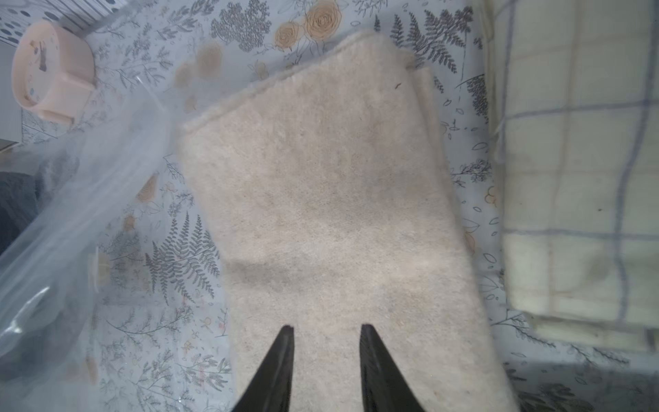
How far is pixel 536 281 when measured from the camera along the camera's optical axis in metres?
0.141

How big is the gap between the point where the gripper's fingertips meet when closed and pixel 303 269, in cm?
8.8

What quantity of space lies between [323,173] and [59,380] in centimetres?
52.1

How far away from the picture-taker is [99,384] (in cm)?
32.4

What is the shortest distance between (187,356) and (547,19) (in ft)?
1.402

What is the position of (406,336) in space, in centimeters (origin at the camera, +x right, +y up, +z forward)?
(5.7, -8.7, 16.5)

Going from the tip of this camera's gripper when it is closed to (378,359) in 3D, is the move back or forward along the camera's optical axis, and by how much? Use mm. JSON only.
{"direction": "back", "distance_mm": 22}

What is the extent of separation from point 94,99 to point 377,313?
1.587 feet

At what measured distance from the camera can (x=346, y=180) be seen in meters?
0.173

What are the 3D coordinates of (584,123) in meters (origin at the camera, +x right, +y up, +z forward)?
(0.150, 0.045, 0.134)

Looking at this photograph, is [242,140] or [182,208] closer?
[242,140]

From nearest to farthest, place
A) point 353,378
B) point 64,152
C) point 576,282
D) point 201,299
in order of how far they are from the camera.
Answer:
1. point 576,282
2. point 353,378
3. point 201,299
4. point 64,152

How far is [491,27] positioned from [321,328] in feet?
0.804

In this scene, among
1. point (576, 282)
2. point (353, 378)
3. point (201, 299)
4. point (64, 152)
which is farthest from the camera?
point (64, 152)

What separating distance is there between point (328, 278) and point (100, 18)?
0.536 meters

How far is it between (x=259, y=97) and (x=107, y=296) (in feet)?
1.182

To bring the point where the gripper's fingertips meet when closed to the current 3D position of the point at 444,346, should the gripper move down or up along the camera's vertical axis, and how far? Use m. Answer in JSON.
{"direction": "down", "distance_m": 0.039}

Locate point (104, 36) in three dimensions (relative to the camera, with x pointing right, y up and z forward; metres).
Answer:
(-0.333, 0.238, 0.347)

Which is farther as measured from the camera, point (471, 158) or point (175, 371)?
point (175, 371)

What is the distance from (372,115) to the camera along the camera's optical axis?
166 mm

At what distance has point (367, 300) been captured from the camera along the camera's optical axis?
17.2 centimetres

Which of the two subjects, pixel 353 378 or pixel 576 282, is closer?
pixel 576 282

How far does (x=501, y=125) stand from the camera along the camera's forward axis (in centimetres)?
15.4

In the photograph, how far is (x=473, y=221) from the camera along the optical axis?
0.615 feet

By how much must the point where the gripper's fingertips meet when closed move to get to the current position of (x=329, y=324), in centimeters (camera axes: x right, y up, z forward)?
(0.2, -3.4, 8.3)

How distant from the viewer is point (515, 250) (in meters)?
0.149

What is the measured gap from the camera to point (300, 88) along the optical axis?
0.164m
